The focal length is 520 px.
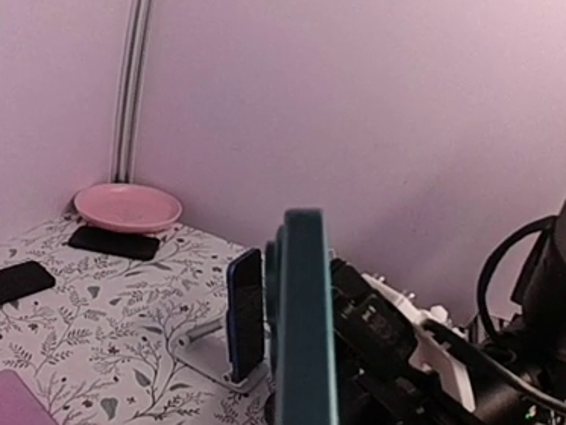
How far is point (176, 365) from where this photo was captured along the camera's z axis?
1.989ft

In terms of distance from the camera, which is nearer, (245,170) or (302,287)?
(302,287)

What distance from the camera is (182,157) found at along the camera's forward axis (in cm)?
96.7

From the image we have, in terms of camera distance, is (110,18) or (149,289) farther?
(110,18)

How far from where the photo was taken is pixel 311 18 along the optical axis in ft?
2.631

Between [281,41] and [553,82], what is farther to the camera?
[281,41]

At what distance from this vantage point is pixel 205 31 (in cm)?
87.4

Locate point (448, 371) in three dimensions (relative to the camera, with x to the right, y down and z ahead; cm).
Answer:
(7.6, 7.3, 22.3)

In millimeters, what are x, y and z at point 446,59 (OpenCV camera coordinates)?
(250, -236, 747)

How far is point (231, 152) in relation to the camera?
92.7cm

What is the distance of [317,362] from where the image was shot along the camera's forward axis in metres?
0.073

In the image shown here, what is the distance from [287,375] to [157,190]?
3.163 ft

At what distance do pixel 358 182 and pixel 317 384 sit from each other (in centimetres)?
80.3

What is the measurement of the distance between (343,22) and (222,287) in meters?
0.459

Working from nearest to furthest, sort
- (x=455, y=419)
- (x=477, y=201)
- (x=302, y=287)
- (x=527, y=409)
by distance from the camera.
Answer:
(x=302, y=287) → (x=455, y=419) → (x=527, y=409) → (x=477, y=201)

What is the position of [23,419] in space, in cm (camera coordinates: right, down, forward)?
(-26.9, 21.0, 45.9)

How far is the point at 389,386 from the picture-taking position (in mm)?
230

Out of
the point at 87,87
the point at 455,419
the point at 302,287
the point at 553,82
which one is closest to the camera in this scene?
the point at 302,287

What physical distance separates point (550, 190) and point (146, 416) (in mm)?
667

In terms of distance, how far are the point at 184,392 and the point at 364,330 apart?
0.428 metres

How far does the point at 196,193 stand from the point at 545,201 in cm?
62.6

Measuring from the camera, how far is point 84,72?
829 millimetres

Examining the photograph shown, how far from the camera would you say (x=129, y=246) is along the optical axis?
2.724 feet
